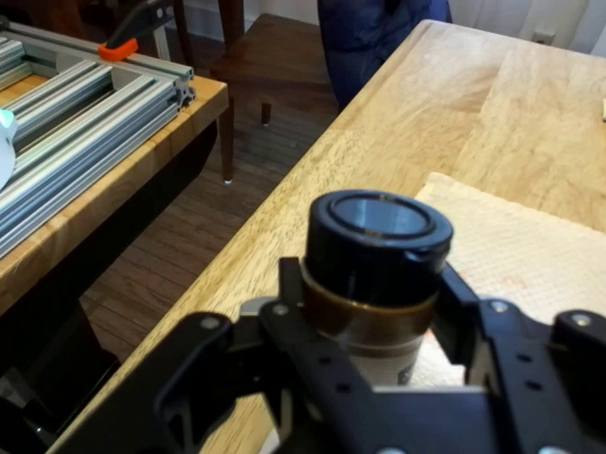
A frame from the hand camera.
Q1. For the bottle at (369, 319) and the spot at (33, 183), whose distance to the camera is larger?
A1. The spot at (33, 183).

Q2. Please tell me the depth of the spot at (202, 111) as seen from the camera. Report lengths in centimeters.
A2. Around 46.3cm.

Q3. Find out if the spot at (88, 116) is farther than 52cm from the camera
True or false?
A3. False.

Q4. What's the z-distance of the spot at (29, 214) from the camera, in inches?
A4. Around 12.9in.

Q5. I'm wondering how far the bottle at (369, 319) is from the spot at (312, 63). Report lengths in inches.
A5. Around 55.1in.

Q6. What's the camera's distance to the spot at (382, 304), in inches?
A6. Around 5.1in.

